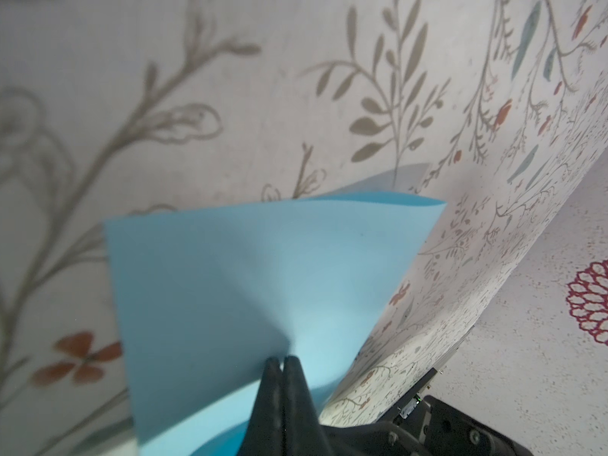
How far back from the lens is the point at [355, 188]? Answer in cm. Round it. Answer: Roughly 8 cm from the viewpoint.
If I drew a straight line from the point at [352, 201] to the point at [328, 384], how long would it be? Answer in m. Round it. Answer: Roughly 0.11 m.
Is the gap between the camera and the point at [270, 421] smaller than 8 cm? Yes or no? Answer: Yes
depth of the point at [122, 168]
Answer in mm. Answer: It's 36 mm away.
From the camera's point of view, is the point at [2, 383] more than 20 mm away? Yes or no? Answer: Yes
